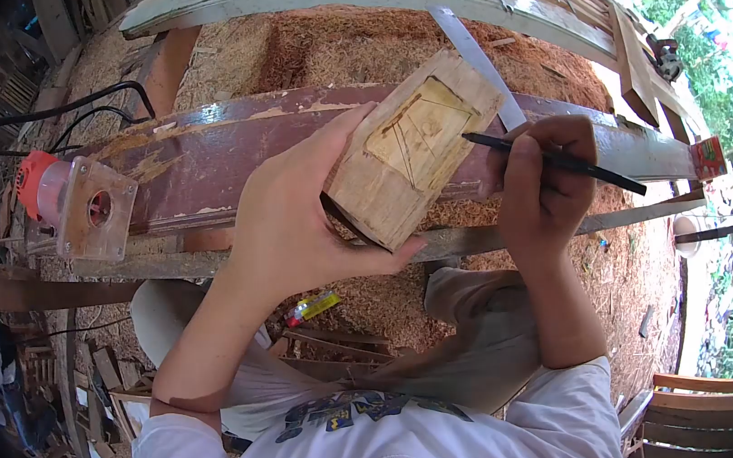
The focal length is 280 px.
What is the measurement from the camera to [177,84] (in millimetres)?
354

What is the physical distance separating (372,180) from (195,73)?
1019mm

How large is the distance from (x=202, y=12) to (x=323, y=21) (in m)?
0.558

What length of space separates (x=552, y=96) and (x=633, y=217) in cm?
68.8

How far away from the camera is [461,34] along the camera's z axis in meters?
0.279

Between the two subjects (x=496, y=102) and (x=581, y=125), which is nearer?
(x=581, y=125)

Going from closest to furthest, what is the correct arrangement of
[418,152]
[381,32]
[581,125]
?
[581,125], [418,152], [381,32]

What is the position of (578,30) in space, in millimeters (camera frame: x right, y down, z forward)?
(486, -456, 369)

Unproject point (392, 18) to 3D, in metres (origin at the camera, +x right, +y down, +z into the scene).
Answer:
(0.083, -0.715, 0.745)

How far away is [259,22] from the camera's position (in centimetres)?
73.5

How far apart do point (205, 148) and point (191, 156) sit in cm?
1.6

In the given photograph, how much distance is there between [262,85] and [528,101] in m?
0.729

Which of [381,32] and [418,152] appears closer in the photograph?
[418,152]

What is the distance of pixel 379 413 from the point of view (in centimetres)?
26.6

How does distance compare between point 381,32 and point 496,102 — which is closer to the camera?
point 496,102

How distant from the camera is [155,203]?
20.6 centimetres

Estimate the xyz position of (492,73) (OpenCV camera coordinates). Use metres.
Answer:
(0.155, -0.192, 0.278)

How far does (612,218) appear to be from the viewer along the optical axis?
330mm

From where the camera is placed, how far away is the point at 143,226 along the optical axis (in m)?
0.207

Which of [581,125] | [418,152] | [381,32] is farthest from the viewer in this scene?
[381,32]

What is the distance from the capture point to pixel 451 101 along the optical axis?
198 millimetres

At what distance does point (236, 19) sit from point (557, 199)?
3.857 ft

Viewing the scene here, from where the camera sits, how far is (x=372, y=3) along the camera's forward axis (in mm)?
338
